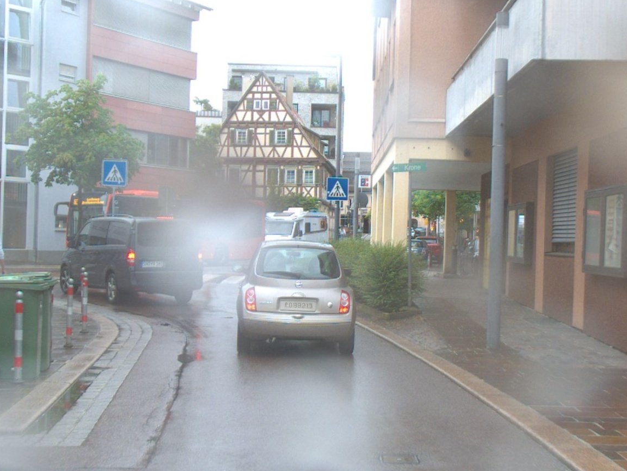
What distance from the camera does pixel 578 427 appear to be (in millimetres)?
7325

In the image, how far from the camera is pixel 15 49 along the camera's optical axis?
41.9m

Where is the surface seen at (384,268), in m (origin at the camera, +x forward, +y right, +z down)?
(17.15, 1.37, 0.62)

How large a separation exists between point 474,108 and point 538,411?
9.27 meters

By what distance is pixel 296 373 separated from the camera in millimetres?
11571

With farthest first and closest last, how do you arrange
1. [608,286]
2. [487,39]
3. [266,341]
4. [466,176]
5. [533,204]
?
1. [466,176]
2. [533,204]
3. [487,39]
4. [608,286]
5. [266,341]

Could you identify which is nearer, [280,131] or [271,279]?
[271,279]

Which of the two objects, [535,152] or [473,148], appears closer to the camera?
[535,152]

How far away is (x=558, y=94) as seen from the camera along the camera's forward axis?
14292 millimetres

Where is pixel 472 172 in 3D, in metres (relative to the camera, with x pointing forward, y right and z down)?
(24.10, 4.33, -1.64)

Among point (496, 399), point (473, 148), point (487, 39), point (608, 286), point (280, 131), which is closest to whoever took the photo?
point (496, 399)

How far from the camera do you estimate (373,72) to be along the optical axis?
3226cm

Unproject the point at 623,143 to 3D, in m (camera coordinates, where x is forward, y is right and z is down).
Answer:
(12.52, 4.41, -1.24)

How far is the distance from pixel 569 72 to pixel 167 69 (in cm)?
3534

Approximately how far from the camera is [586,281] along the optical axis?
46.6ft

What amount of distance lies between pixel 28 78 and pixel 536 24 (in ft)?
109

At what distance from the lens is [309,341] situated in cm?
1165

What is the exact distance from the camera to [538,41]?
11.4 m

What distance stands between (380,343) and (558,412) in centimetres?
572

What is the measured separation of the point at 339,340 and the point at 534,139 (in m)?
8.25

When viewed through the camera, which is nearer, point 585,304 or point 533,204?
point 585,304

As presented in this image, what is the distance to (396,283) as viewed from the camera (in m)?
17.0

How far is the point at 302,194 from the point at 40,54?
31572 millimetres
